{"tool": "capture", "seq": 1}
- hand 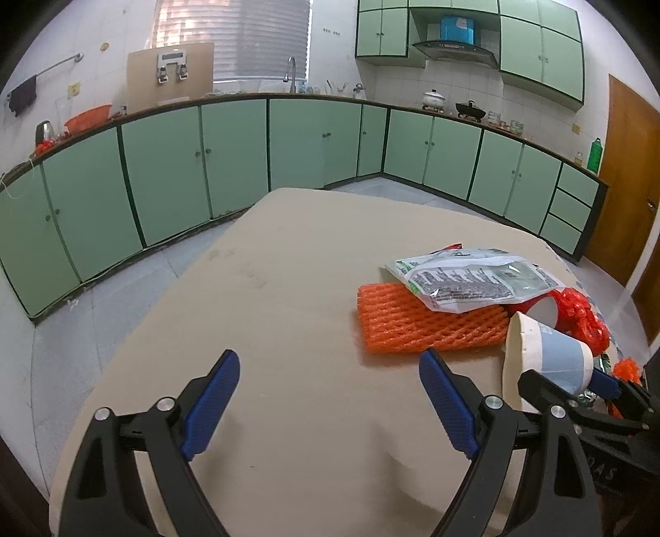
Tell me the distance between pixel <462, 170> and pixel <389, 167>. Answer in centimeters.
The Euclidean distance from pixel <462, 170> to pixel <389, 167> measures 72.5 centimeters.

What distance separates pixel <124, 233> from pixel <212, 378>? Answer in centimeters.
From pixel <124, 233> to pixel <212, 378> it is 131.7 centimeters.

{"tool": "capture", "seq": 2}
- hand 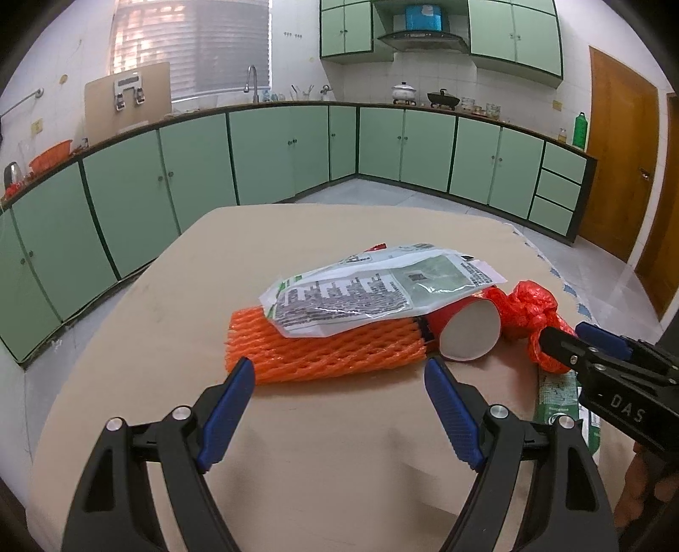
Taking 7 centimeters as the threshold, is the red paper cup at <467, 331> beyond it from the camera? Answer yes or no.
Yes

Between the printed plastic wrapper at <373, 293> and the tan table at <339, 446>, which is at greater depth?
Between the printed plastic wrapper at <373, 293> and the tan table at <339, 446>, the greater distance from the camera belongs to the printed plastic wrapper.

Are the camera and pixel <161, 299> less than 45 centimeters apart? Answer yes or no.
Yes

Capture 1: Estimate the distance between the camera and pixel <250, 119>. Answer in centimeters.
The camera sees pixel <250, 119> at a depth of 113.8 centimeters.

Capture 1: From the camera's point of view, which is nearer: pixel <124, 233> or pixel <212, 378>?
Between pixel <124, 233> and pixel <212, 378>, the one that comes first in depth is pixel <212, 378>.

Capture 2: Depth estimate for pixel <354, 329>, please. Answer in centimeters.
Relative to the camera, pixel <354, 329> sits at a depth of 16.1 centimeters.

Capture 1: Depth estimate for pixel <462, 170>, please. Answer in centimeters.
The camera depth at pixel <462, 170> is 173.3 centimeters.

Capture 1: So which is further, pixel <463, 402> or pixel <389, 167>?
When pixel <463, 402> and pixel <389, 167> are compared by camera distance, the farther is pixel <389, 167>.

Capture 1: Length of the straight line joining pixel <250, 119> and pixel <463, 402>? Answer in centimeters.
Taking depth into account, pixel <250, 119> and pixel <463, 402> are 150.2 centimeters apart.

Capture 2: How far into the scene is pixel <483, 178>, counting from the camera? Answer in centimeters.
Seen from the camera, pixel <483, 178> lies at a depth of 162.1 centimeters.

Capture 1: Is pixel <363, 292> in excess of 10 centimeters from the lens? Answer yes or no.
Yes

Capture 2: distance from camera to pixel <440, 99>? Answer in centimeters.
The distance between the lens and pixel <440, 99> is 159.4 centimeters.

